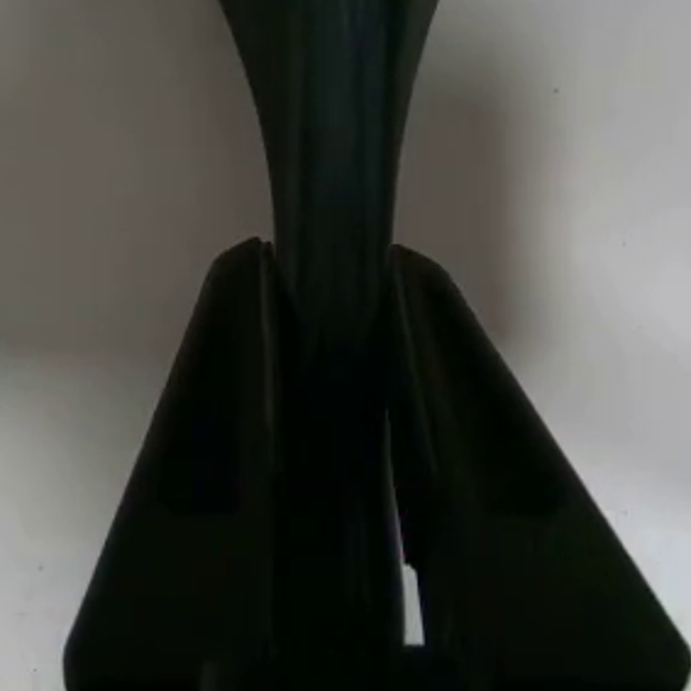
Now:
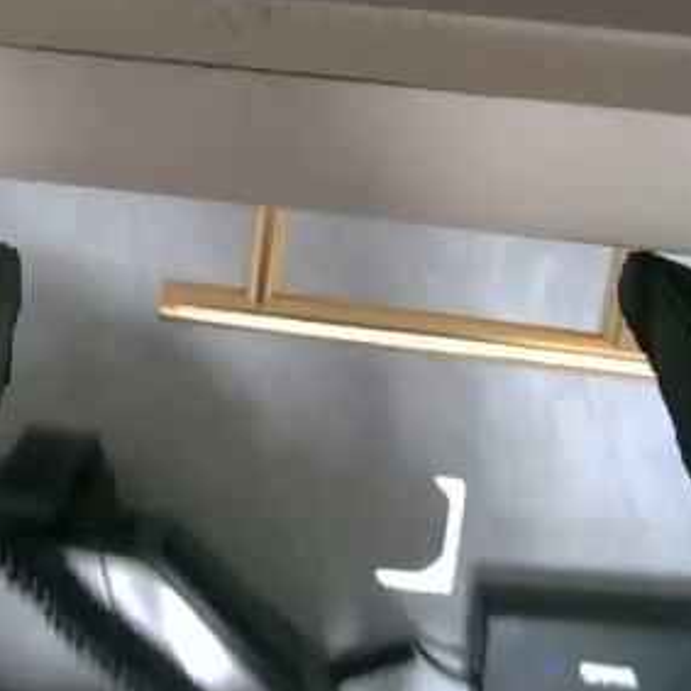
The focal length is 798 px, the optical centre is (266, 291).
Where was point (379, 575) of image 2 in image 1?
out of view
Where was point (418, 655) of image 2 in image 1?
out of view
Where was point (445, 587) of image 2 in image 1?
out of view
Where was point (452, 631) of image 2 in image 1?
out of view
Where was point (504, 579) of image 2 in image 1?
out of view
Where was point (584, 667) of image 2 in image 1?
out of view
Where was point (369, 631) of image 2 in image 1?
out of view
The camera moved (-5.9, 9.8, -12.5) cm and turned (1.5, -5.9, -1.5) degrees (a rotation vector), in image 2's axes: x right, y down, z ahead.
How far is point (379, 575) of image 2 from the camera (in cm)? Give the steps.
Same point in image 1: out of view, so can't triangulate
Depth ~ 66.5 cm
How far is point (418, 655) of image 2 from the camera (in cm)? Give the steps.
Same point in image 1: out of view, so can't triangulate
Depth ~ 67.2 cm
